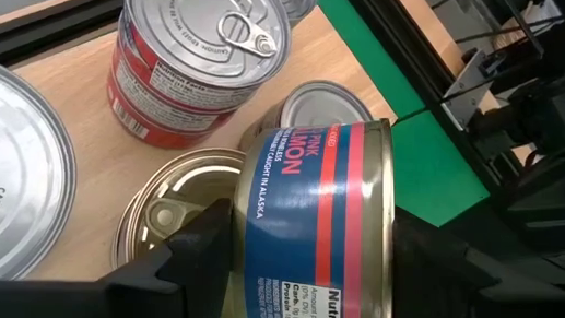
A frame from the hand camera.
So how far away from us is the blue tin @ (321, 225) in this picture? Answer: Approx. 3.5 inches
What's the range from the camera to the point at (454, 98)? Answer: Approx. 20.6 inches
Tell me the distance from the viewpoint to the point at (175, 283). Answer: Approx. 2.3 inches
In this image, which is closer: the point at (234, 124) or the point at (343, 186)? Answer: The point at (343, 186)
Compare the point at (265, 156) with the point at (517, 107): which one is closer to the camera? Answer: The point at (265, 156)
